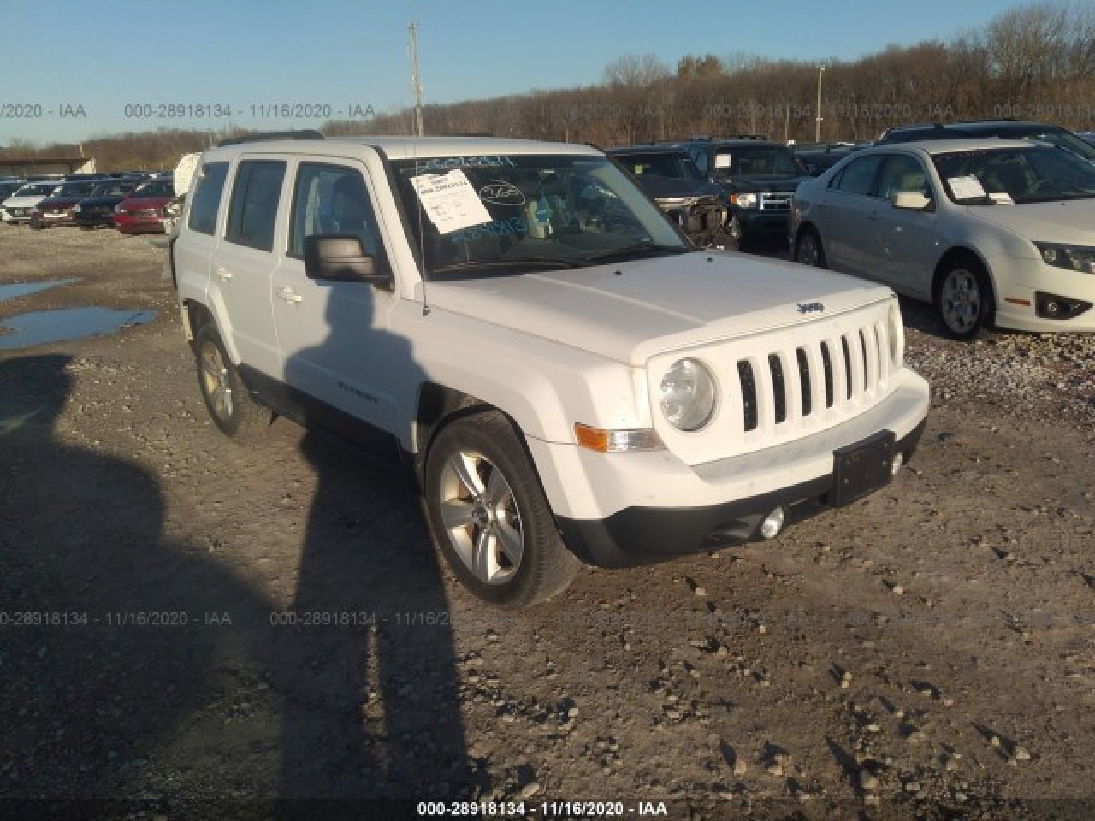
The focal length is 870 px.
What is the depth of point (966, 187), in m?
7.50
